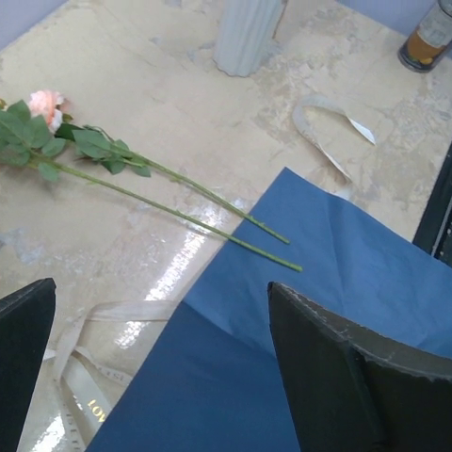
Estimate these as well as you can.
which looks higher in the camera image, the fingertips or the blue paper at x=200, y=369 The fingertips
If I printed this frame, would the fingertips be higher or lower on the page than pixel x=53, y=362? Higher
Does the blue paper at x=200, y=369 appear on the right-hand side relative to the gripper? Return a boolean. True
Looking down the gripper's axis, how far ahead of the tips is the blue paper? 1.6 inches
